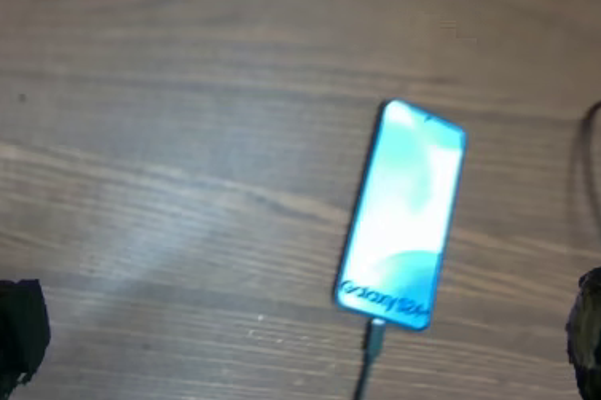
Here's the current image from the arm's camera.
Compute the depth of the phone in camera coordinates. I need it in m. It's about 0.365 metres away.
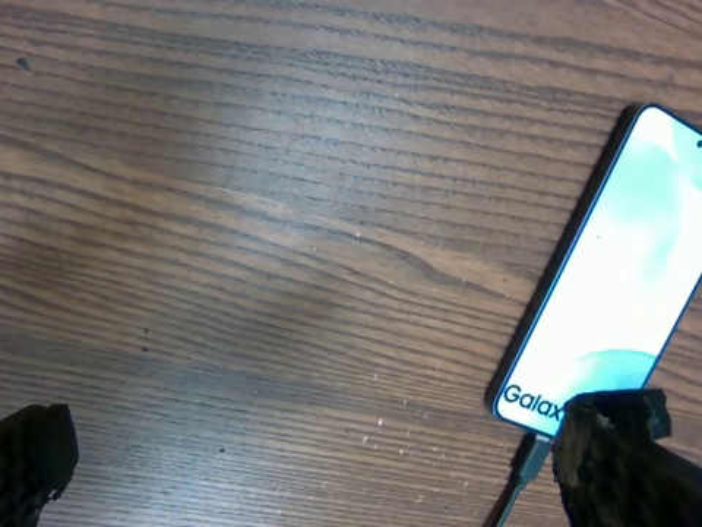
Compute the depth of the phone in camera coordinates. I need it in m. It's about 0.216 metres away.
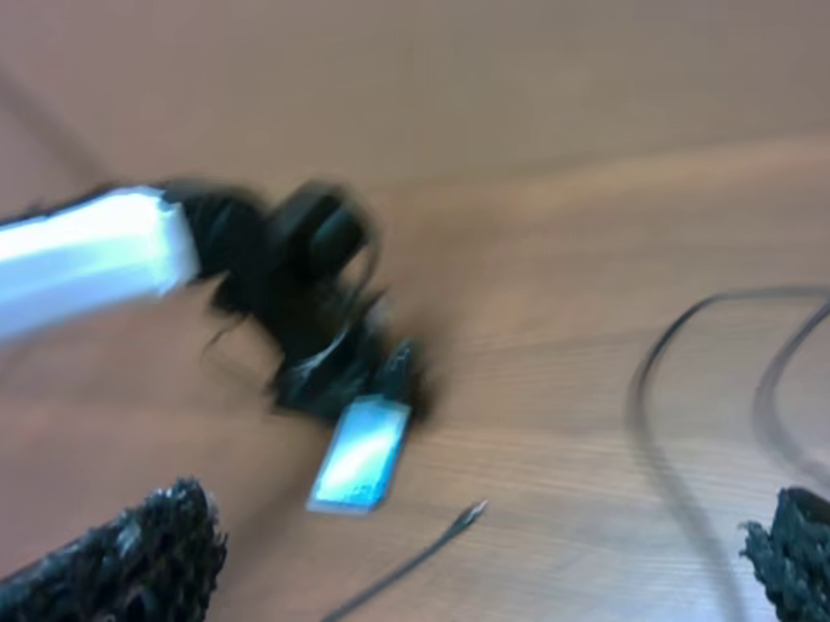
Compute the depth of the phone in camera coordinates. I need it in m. It's about 0.544 metres away.
